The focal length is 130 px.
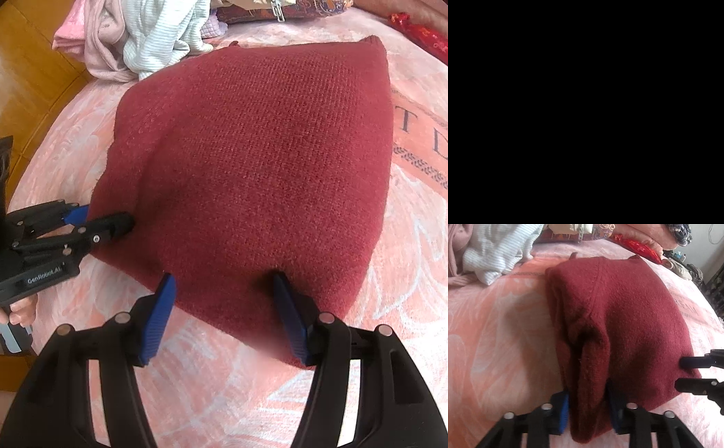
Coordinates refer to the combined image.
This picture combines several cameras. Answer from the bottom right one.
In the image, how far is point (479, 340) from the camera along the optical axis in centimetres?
13.9

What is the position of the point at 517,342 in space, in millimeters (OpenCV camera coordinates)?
(-90, 7, 151)

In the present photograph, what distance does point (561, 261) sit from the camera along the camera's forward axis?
11.35 inches

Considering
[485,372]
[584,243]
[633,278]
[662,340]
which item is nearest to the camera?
[485,372]

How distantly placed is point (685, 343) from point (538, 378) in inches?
8.82

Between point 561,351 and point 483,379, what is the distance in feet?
0.357

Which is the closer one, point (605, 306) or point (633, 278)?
point (605, 306)

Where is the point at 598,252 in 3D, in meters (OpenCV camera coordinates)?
(0.040, -0.292, 0.380)

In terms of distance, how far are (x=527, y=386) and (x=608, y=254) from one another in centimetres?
46.3

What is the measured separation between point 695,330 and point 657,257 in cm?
48.9

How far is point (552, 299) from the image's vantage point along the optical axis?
0.175 metres

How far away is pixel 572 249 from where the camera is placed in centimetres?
34.9

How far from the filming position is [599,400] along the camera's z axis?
98 millimetres

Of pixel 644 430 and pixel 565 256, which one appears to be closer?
pixel 644 430

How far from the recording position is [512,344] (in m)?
0.148

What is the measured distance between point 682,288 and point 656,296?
44.6cm

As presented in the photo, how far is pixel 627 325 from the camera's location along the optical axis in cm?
14.1

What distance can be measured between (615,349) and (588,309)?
0.051 meters

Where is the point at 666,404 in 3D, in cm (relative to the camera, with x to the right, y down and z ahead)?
(12.0, 9.8, 14.3)

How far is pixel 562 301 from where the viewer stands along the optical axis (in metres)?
0.136

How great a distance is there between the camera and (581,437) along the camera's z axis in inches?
3.46

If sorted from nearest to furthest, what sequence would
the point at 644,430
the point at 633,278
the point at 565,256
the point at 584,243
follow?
the point at 644,430 < the point at 633,278 < the point at 565,256 < the point at 584,243

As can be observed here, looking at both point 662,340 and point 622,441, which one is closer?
point 622,441
